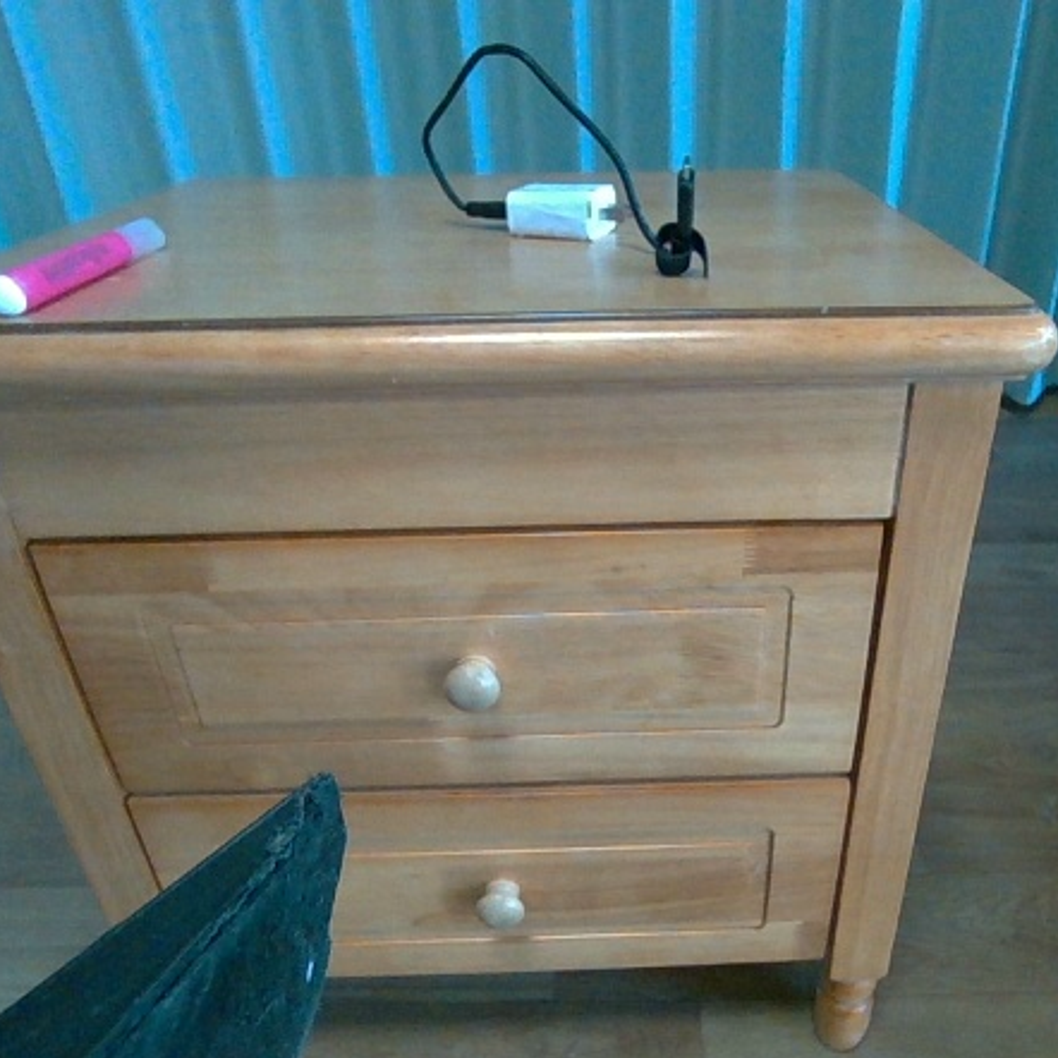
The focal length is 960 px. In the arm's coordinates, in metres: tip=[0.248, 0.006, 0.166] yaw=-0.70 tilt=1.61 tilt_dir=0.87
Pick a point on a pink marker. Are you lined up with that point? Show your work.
Pink marker: at (13, 293)
Going straight down, the gripper lands: below the image
Offset right in the image ~ -0.249 m
Offset up in the image ~ 0.296 m
Image right, in the arm's axes = (cos(yaw), sin(yaw)) = (cos(-0.70), sin(-0.70)) = (0.765, -0.644)
Image up, in the arm's axes = (-sin(yaw), cos(yaw)) = (0.644, 0.765)
Move = offset right * image right + offset up * image up = -0.249 * (0.765, -0.644) + 0.296 * (0.644, 0.765) = (0.000, 0.387) m
New position = tip + move = (0.248, 0.006) + (0.000, 0.387) = (0.248, 0.393) m
Distance to move = sqrt(0.000**2 + 0.387**2) = 0.387 m
Lined up (within 0.02 m)? 0.387 >= 0.02, so no
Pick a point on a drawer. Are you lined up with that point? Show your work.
Drawer: at (252, 664)
Going straight down, the gripper lands: below the image
Offset right in the image ~ -0.194 m
Offset up in the image ~ 0.297 m
Image right, in the arm's axes = (cos(yaw), sin(yaw)) = (cos(-0.70), sin(-0.70)) = (0.765, -0.644)
Image up, in the arm's axes = (-sin(yaw), cos(yaw)) = (0.644, 0.765)
Move = offset right * image right + offset up * image up = -0.194 * (0.765, -0.644) + 0.297 * (0.644, 0.765) = (0.043, 0.352) m
New position = tip + move = (0.248, 0.006) + (0.043, 0.352) = (0.291, 0.358) m
Distance to move = sqrt(0.043**2 + 0.352**2) = 0.355 m
Lined up (within 0.02 m)? 0.355 >= 0.02, so no
